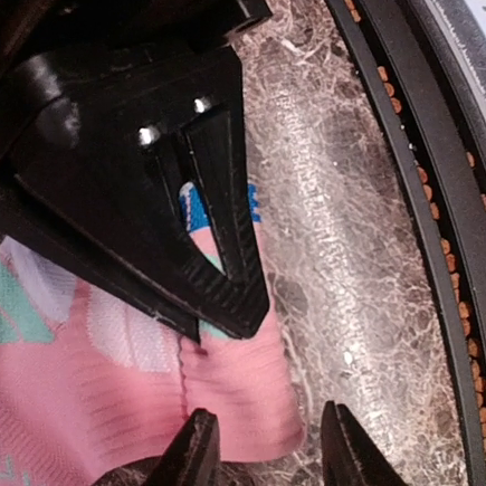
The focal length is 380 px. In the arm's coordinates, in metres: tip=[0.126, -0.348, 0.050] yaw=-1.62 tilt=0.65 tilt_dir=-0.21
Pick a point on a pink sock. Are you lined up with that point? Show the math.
Pink sock: pixel (49, 384)
Where the gripper would land, going straight down: (267, 413)
Error right in the image ~ -0.074 m
Error up in the image ~ 0.002 m
Image right, in the arm's axes = (cos(yaw), sin(yaw)) = (cos(-1.62), sin(-1.62)) = (-0.049, -0.999)
Image up, in the arm's axes = (-sin(yaw), cos(yaw)) = (0.999, -0.049)
Move = error right * image right + error up * image up = -0.074 * (-0.049, -0.999) + 0.002 * (0.999, -0.049) = (0.006, 0.074) m
Target = tip + move = (0.126, -0.348) + (0.006, 0.074) = (0.132, -0.274) m
Distance to move = sqrt(0.006**2 + 0.074**2) = 0.074 m
Lined up (within 0.02 m)? 0.074 >= 0.02, so no
